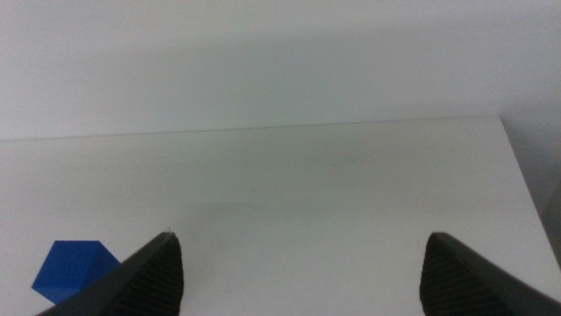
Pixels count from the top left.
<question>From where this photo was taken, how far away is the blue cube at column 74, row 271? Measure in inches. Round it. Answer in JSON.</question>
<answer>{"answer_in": 15}</answer>
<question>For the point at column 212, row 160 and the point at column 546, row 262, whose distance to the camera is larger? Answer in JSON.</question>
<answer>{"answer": "point at column 212, row 160"}</answer>
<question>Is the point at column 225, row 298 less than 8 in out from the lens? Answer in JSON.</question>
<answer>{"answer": false}</answer>
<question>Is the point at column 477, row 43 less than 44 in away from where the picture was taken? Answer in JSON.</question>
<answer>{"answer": true}</answer>
